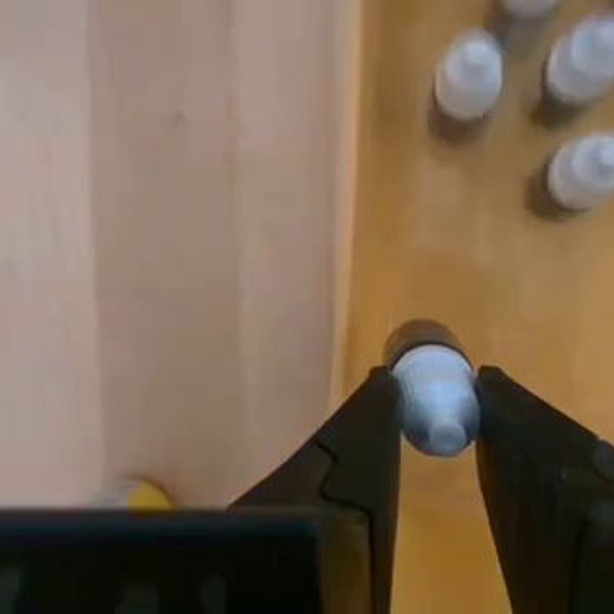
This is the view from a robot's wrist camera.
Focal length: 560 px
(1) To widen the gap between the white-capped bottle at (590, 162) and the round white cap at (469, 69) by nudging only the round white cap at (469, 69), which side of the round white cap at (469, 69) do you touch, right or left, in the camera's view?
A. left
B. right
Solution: B.
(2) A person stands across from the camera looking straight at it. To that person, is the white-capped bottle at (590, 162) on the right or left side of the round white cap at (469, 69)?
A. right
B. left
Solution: B.
